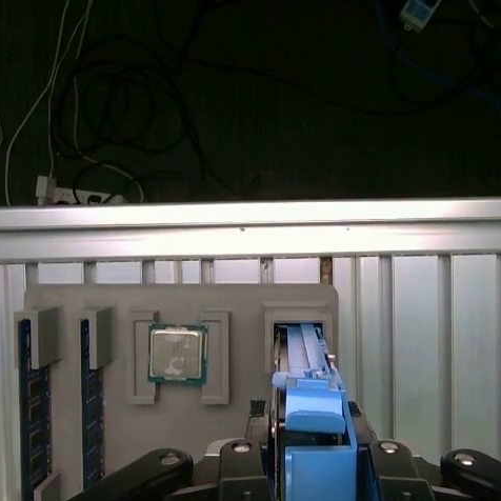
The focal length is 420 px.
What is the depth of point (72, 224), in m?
0.280
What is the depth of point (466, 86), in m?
1.116
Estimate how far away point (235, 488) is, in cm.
8.9
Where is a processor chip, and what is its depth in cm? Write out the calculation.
Position in the image: (176, 346)
Edge pixels: (150, 352), (205, 354)
Size in the image = √((205 − 150)² + (354 − 352)²) = 55 px
True size ≈ 3.5 cm
Distance from the camera = focal length × true size / size in the image = 420 × 3.5 / 55 = 26.7 cm
